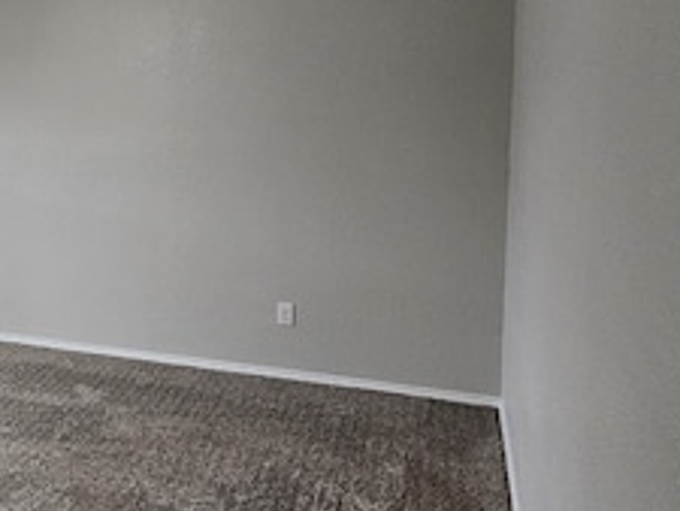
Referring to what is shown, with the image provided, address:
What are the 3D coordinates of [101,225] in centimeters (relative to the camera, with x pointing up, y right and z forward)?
(16, -132, 439)

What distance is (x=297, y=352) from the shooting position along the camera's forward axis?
4.37 metres

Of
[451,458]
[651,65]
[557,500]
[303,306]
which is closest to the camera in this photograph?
[651,65]

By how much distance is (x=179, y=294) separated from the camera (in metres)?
4.39

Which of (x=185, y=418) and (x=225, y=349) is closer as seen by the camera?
(x=185, y=418)

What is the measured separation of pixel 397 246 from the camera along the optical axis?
4.15m

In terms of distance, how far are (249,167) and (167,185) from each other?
1.51ft

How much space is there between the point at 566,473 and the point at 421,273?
2204 mm

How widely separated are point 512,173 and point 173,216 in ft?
5.39

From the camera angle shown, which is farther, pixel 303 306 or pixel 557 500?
pixel 303 306

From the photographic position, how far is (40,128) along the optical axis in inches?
170

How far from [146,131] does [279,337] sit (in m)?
1.28

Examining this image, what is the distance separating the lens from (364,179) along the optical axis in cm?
409

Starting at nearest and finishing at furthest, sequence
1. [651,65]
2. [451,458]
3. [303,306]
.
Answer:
[651,65] < [451,458] < [303,306]

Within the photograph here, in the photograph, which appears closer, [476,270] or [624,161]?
[624,161]

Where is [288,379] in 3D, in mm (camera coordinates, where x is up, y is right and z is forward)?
(-630, -291, 4348)

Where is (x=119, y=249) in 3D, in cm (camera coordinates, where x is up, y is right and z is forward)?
(3, -121, 441)

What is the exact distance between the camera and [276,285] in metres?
4.29

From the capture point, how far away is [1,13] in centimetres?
421

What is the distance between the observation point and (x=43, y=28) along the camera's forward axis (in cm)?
418

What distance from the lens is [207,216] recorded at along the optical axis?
14.0ft

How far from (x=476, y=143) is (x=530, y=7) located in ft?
2.94

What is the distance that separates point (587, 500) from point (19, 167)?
362cm
